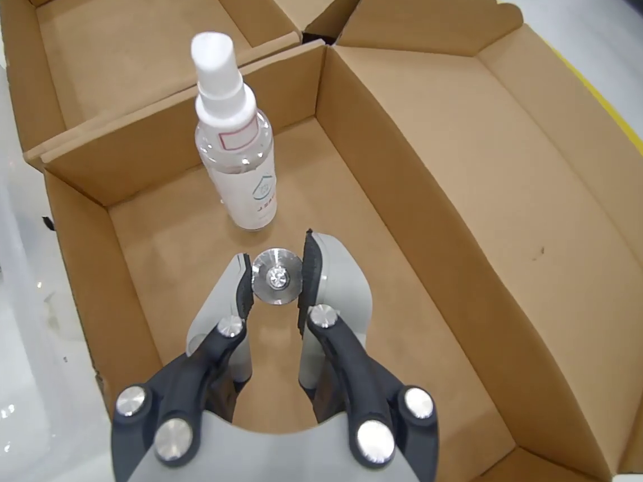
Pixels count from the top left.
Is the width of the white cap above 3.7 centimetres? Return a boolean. false
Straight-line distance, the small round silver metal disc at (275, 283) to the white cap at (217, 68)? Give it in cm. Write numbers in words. nine centimetres
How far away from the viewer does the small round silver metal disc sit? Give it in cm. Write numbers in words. thirteen centimetres
